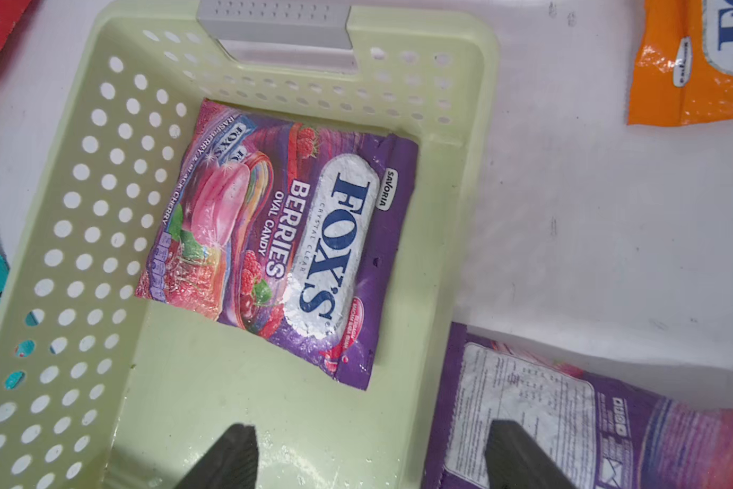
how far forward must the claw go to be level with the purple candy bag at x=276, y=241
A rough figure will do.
12 cm
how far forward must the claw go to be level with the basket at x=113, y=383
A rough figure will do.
11 cm
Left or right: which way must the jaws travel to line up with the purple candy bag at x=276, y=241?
left
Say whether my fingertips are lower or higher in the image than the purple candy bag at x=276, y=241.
lower
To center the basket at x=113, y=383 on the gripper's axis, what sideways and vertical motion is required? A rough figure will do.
17 cm to the left, 11 cm down
